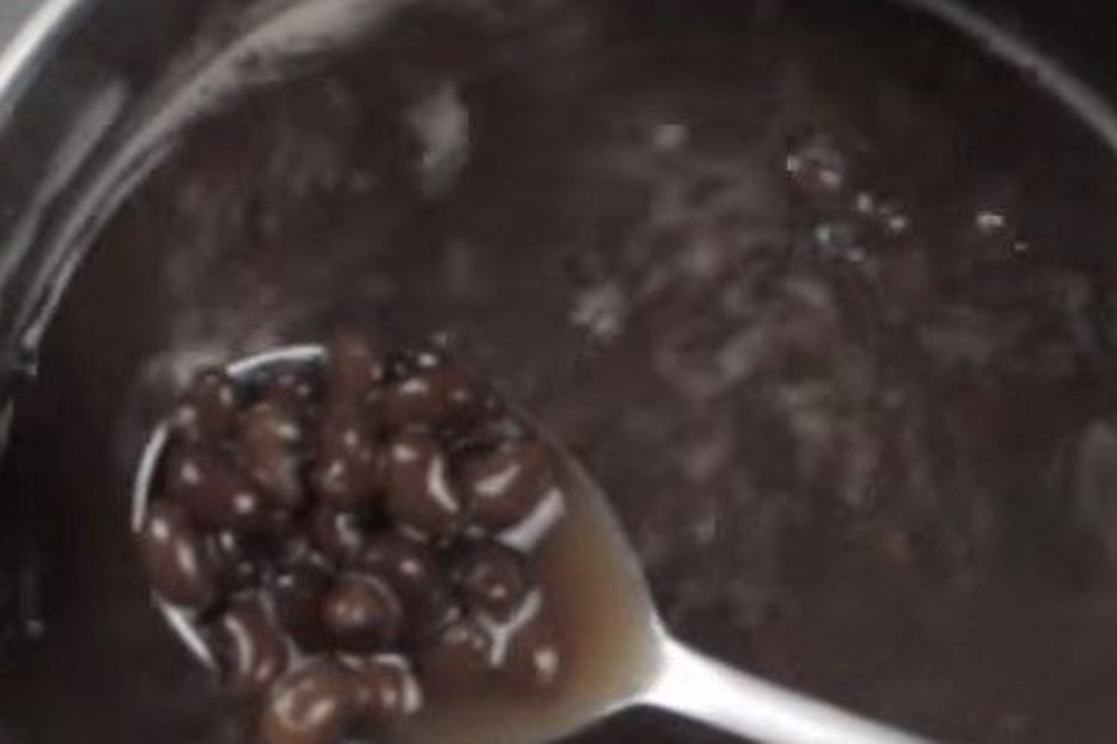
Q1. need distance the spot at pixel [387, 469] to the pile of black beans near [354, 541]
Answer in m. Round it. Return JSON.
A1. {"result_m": 0.01}

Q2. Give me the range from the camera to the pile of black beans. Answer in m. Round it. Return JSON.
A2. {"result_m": 0.54}

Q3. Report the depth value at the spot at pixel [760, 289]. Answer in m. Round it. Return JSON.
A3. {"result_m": 0.56}

